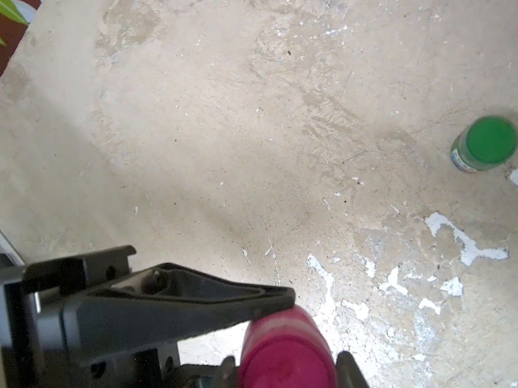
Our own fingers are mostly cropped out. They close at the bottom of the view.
Question: In the picture from the camera on the wrist, what's the up/down difference between the green jar at (x=486, y=144) and the gripper's direction line? I need it in millimeters. Return JSON. Use signs: + is up.
Answer: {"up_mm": 39}

Question: camera to the green jar at (x=486, y=144) distance pls
I need it in millimeters. Return JSON.
Answer: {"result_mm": 195}

Question: In this picture, the green jar at (x=486, y=144) is left of the gripper or right? Return JSON.
Answer: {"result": "right"}

